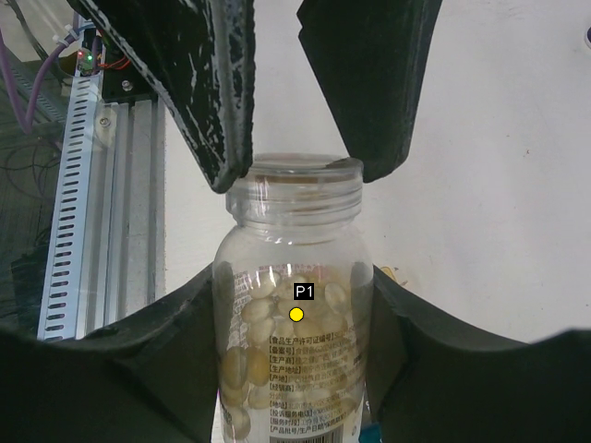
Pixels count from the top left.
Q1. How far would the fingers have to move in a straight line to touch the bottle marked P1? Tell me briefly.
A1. Around 56 millimeters, I'd say.

